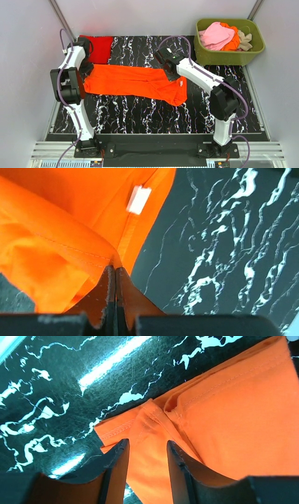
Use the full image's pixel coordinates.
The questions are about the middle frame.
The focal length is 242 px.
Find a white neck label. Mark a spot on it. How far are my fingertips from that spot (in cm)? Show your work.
Where the fingertips would meet: pixel (115, 271), depth: about 14.9 cm
White neck label: pixel (138, 199), depth: about 23.7 cm
Ahead = object depth - fingertip depth = 23.7 - 14.9 = 8.8 cm
Right of the fingertips: about 2.1 cm
Down from the fingertips: about -5.9 cm
Total distance = sqrt(ahead^2 + right^2 + down^2) = sqrt(8.8^2 + 2.1^2 + (-5.9)^2) = 10.8 cm
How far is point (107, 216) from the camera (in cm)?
24.5
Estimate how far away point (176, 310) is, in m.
0.342
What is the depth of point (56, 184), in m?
0.215
